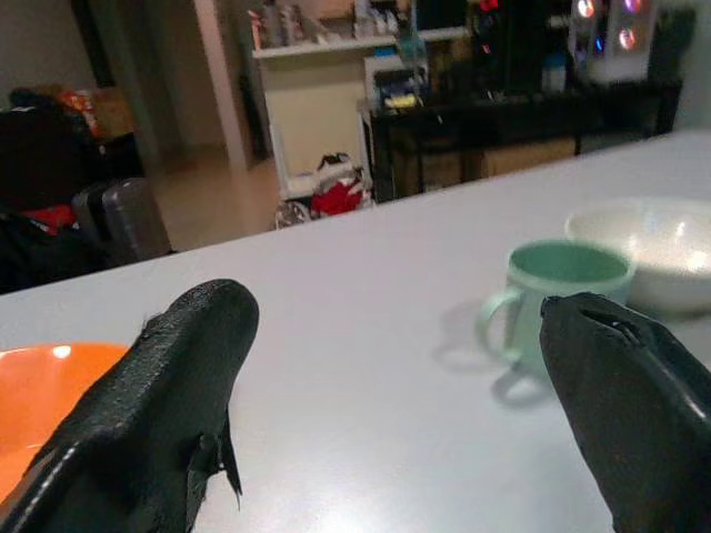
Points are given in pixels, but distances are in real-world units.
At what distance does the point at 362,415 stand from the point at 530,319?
13.6 centimetres

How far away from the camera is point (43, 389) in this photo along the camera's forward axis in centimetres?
32.7

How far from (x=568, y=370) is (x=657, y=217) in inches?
17.47

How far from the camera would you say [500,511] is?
24.7cm

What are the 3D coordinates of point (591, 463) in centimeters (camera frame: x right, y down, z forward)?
(4.3, 3.6, 8.2)

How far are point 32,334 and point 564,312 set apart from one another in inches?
21.64

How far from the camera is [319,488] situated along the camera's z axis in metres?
0.27

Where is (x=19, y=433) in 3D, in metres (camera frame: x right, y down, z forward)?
(-0.237, 0.117, 0.315)

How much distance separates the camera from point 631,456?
0.07m

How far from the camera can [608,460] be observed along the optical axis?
7.7 centimetres

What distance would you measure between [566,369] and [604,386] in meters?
0.01

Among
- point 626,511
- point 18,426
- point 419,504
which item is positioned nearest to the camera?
point 626,511

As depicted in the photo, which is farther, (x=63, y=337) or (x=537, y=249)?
(x=63, y=337)

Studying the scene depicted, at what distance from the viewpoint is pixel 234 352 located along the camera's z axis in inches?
3.52

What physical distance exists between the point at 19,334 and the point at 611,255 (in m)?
0.57

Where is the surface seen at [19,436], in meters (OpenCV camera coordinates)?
(-0.236, 0.119, 0.314)

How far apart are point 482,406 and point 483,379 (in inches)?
1.16

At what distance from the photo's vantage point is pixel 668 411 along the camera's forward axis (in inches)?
2.47

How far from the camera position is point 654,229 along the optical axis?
443 millimetres

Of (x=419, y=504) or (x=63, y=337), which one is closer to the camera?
(x=419, y=504)

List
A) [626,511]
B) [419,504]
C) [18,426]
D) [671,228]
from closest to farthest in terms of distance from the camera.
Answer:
[626,511]
[419,504]
[18,426]
[671,228]

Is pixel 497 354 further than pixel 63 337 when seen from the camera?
No

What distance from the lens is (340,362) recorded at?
0.38 metres
